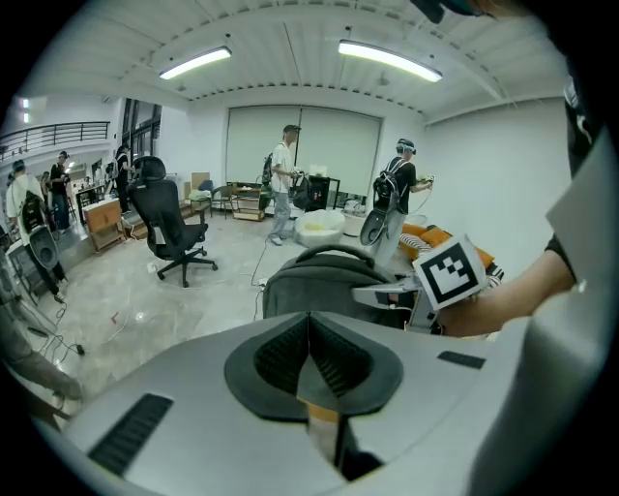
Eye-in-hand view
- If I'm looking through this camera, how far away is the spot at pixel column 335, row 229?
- From the viewpoint of this photo, the spot at pixel column 335, row 229 is 204.7 cm away.
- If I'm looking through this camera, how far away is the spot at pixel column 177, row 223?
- From the viewpoint of this photo, the spot at pixel column 177, row 223 is 90.2 cm away.
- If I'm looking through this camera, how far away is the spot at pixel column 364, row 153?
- From the viewpoint of this photo, the spot at pixel column 364, row 153 is 256.0 cm away.
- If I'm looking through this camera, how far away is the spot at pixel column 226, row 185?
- From the viewpoint of this photo, the spot at pixel column 226, row 185 is 285.3 cm away.
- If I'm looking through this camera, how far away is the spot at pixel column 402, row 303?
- From the viewpoint of this photo, the spot at pixel column 402, row 303 is 15.3 cm away.
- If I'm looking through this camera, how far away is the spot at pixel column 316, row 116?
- From the viewpoint of this photo, the spot at pixel column 316, row 116 is 228.1 cm away.
